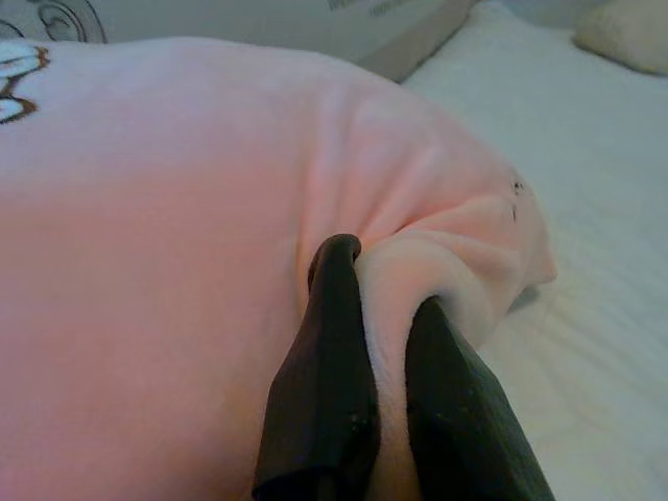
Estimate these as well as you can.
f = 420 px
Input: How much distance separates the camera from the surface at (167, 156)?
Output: About 0.108 metres.
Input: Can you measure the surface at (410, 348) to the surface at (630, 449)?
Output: About 0.263 metres.
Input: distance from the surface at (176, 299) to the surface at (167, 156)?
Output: About 0.043 metres.
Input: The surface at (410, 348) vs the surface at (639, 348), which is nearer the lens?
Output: The surface at (410, 348).
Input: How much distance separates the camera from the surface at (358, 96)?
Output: About 0.157 metres.
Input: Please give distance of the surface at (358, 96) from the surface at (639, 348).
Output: About 0.289 metres.
